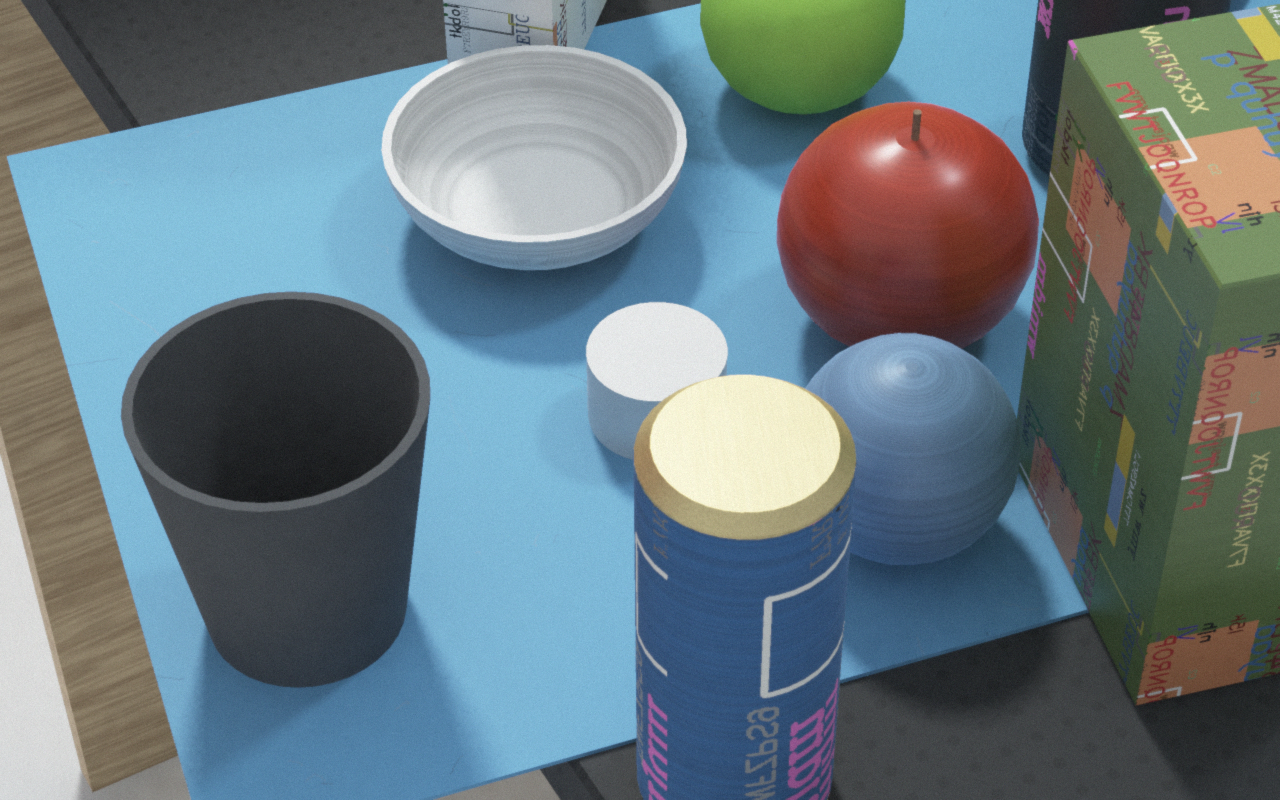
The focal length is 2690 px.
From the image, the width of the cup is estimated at 3in.
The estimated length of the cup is 4in.
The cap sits 32in from the camera.
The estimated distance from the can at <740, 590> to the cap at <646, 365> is 7in.
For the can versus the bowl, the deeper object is the bowl.
